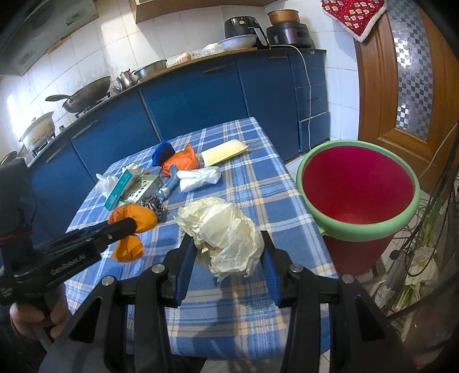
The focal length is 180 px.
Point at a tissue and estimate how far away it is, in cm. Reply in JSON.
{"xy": [228, 241], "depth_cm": 9.8}
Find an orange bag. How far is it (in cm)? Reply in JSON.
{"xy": [185, 159], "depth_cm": 33.5}
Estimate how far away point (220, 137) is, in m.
0.450
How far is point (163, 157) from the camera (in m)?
0.353
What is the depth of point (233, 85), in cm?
75.7
